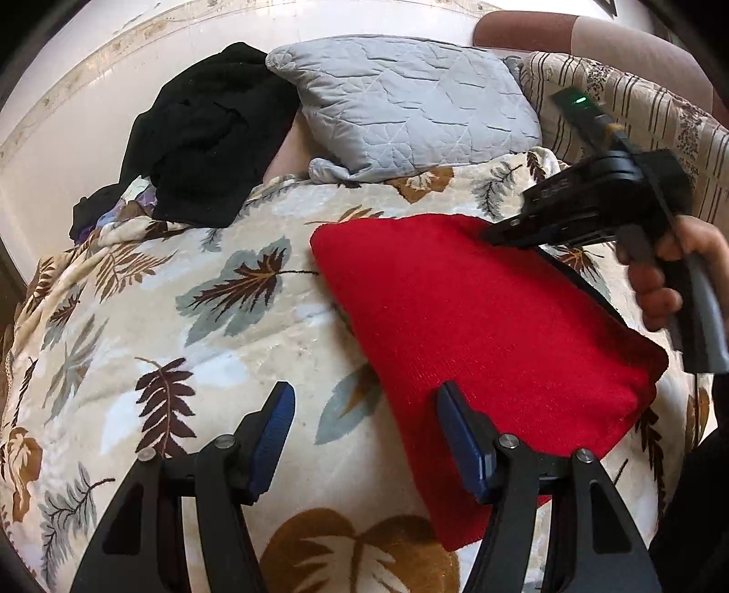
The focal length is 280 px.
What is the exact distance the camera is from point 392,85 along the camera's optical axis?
1.220 ft

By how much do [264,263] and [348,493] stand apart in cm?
24.7

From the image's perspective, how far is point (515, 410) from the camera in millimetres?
113

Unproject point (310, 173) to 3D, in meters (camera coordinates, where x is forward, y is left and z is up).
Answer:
(0.419, 0.088, 0.233)

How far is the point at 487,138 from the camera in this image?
1.403ft

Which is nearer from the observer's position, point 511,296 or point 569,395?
point 569,395

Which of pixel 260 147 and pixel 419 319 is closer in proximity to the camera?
pixel 419 319

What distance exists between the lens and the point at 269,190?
43.5cm

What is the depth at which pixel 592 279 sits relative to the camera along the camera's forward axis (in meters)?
0.25

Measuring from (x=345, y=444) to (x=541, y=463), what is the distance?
0.401 feet

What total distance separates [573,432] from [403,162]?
41.7 centimetres

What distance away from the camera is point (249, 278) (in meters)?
0.28

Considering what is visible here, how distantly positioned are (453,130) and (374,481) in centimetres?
51.9

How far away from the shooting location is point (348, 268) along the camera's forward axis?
0.708 feet

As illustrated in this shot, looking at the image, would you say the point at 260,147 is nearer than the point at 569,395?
No

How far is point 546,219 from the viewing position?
16.2 centimetres

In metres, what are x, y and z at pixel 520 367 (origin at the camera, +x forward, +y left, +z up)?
(0.129, -0.082, -0.028)

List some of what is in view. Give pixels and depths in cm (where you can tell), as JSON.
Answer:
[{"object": "grey quilted pillow", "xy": [406, 101], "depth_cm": 37.7}, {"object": "white floor", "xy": [55, 151]}, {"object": "leaf-print blanket", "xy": [182, 319], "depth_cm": 24.1}, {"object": "red knit garment", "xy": [483, 329], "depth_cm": 14.9}, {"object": "striped cushion", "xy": [647, 110]}]
